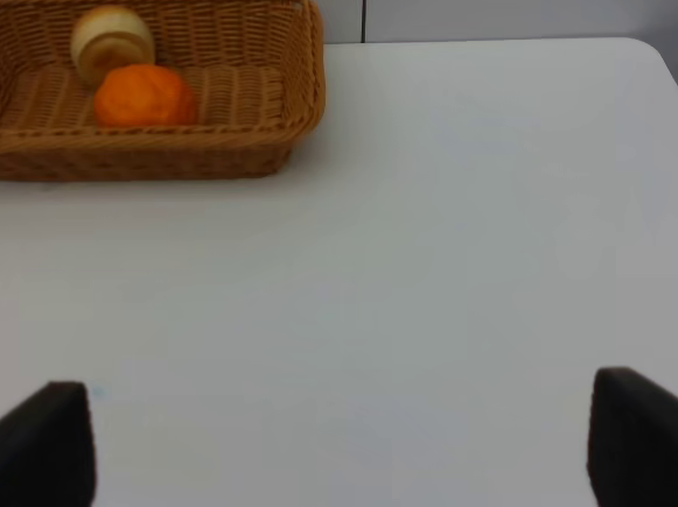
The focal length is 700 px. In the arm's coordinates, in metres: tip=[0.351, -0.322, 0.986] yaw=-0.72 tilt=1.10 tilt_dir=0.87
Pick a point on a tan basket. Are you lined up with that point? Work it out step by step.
Tan basket: at (295, 122)
Where the gripper would land if lowered straight down: below the picture
Gap right in the picture ≈ -0.025 m
Gap up in the picture ≈ 0.321 m
Picture right, in the arm's axes = (cos(yaw), sin(yaw)) = (cos(-0.72), sin(-0.72)) = (0.752, -0.659)
Picture up, in the arm's axes = (-sin(yaw), cos(yaw)) = (0.659, 0.752)
Move = gap right × picture right + gap up × picture up = -0.025 × (0.752, -0.659) + 0.321 × (0.659, 0.752) = (0.193, 0.258) m
New position = tip + move = (0.351, -0.322) + (0.193, 0.258) = (0.544, -0.064) m
Distance to move = √(0.193² + 0.258²) = 0.322 m
Lined up (within 0.02 m)? 0.322 ≥ 0.02, so no
